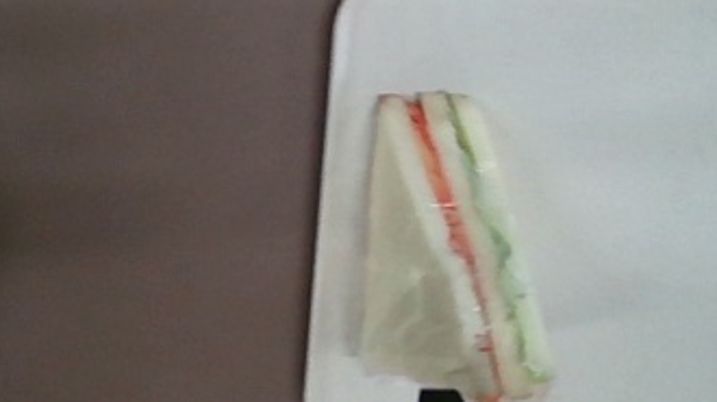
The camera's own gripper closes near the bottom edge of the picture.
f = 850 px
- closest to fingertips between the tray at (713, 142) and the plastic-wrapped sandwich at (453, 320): the plastic-wrapped sandwich
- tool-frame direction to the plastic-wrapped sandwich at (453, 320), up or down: down
